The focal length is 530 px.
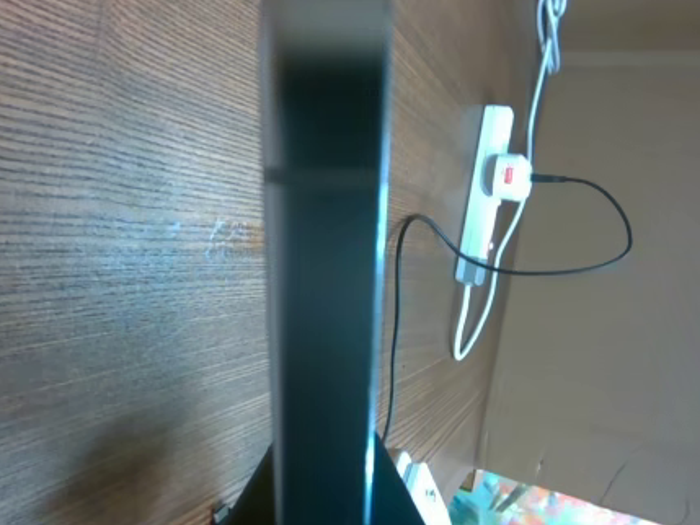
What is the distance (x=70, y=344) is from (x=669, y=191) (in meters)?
0.928

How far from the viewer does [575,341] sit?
3.037 feet

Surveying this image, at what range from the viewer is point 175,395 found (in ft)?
0.722

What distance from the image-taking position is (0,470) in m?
0.155

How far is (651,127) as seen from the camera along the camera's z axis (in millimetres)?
870

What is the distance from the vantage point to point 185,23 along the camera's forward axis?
19.2 centimetres

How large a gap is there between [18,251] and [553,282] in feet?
2.987

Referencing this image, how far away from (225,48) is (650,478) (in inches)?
38.35

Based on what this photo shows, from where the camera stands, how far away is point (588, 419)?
3.017 feet

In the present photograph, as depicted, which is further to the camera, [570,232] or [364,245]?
[570,232]

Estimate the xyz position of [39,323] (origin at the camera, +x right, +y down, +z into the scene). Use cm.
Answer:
(-9.6, 1.9, 16.0)

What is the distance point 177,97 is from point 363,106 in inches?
6.62

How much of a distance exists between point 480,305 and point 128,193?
647 millimetres

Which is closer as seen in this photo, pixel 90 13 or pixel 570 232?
pixel 90 13

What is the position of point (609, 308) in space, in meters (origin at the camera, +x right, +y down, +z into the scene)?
(0.436, 0.078, 0.901)

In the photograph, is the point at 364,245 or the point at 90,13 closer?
the point at 364,245

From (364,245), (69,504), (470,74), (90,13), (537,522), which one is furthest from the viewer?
(537,522)

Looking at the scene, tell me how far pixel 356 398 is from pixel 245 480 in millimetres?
254

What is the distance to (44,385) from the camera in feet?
0.539

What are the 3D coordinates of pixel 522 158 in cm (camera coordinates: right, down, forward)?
(18.5, -11.1, 57.5)

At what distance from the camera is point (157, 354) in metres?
0.207

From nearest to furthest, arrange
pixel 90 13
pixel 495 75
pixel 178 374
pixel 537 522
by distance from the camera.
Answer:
pixel 90 13
pixel 178 374
pixel 495 75
pixel 537 522

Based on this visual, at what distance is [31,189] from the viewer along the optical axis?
150mm
